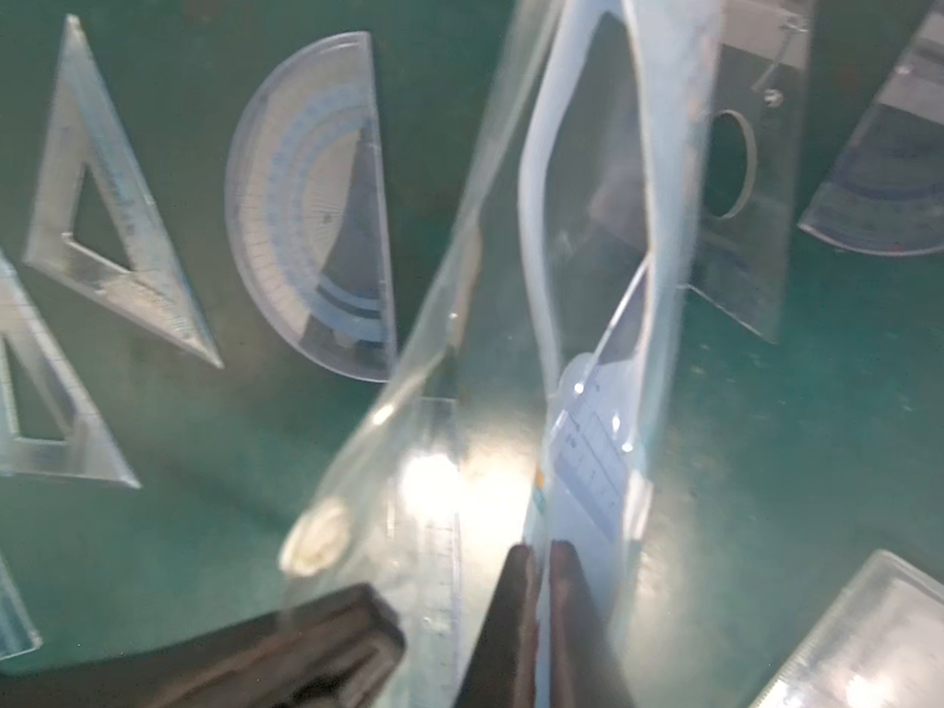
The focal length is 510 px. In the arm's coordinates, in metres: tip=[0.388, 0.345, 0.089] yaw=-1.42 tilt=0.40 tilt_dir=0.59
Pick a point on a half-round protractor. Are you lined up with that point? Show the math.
Half-round protractor: at (305, 160)
Spot straight below the gripper: (578, 428)
Offset right in the image ≈ -0.093 m
Offset up in the image ≈ 0.081 m
Image right, in the arm's axes = (cos(yaw), sin(yaw)) = (cos(-1.42), sin(-1.42)) = (0.150, -0.989)
Image up, in the arm's axes = (-sin(yaw), cos(yaw)) = (0.989, 0.150)
Move = offset right · image right + offset up · image up = -0.093 · (0.150, -0.989) + 0.081 · (0.989, 0.150) = (0.066, 0.104) m
Goal = tip + move = (0.388, 0.345) + (0.066, 0.104) = (0.454, 0.449) m
Length of the move = √(0.066² + 0.104²) = 0.123 m
Lined up (within 0.02 m)? 0.123 ≥ 0.02, so no
